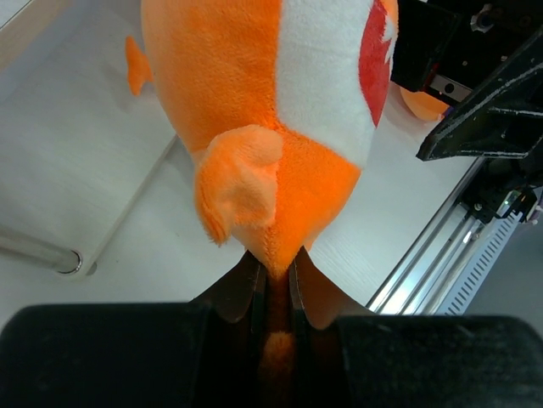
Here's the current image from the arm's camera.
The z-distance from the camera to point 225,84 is 11.4 centimeters.
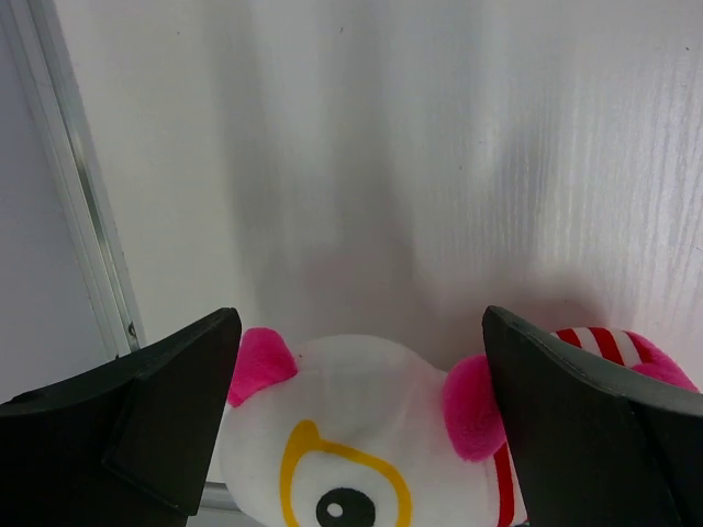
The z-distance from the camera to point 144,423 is 8.7 centimeters.
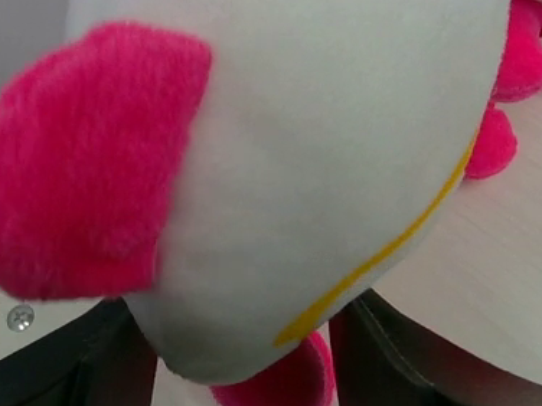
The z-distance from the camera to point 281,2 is 6.7 centimeters.
